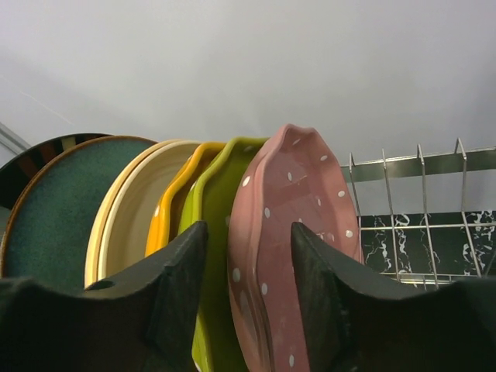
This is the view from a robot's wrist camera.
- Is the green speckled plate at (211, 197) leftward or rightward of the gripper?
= left
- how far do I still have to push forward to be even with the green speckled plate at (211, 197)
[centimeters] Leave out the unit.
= 1.9
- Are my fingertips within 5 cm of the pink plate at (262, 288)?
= Yes.
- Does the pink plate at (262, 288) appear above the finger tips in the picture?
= No.
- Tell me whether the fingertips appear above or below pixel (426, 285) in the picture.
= Above.
